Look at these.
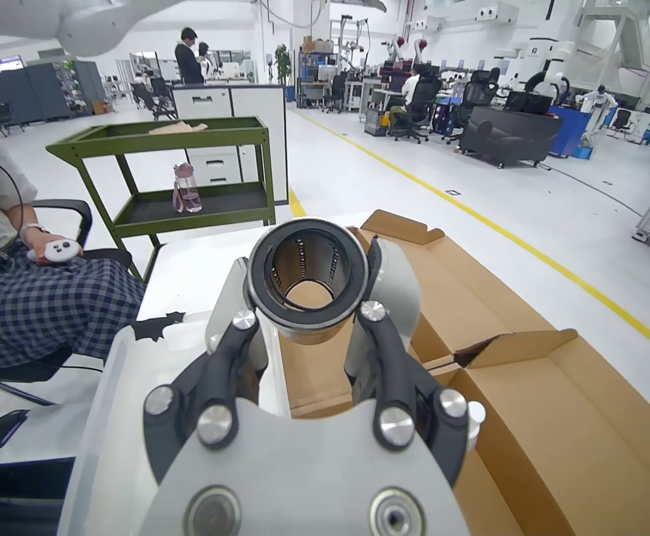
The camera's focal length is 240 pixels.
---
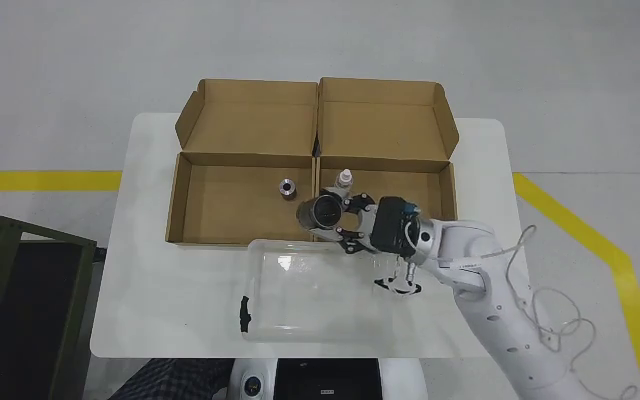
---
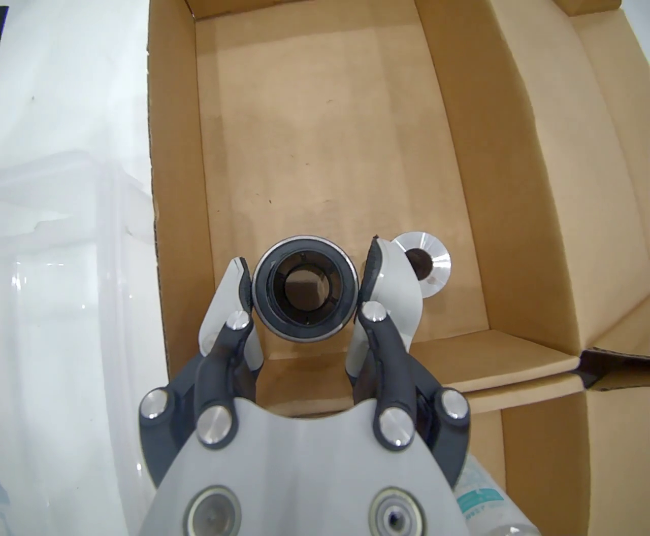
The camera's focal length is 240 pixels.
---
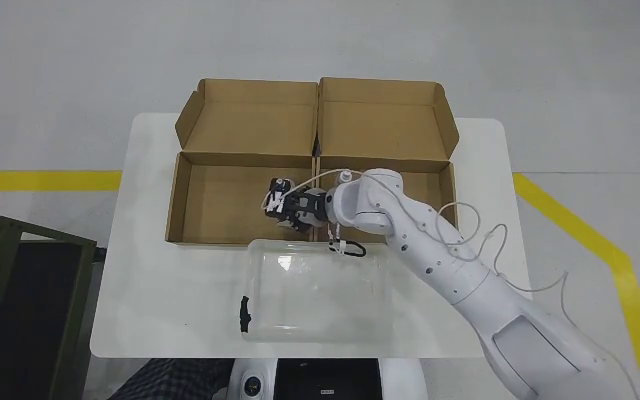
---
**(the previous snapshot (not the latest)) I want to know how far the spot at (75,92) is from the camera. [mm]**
The camera is separated from the spot at (75,92) by 210 millimetres.

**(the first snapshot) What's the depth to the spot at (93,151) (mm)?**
From where the picture was taken, the spot at (93,151) is about 757 millimetres away.

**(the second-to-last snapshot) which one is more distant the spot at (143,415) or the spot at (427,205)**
Of the spot at (143,415) and the spot at (427,205), the more remote from the camera is the spot at (427,205).

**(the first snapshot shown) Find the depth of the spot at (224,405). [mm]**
Along the camera's viewing axis, the spot at (224,405) is 61 millimetres out.

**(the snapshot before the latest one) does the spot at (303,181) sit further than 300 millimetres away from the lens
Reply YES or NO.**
NO.

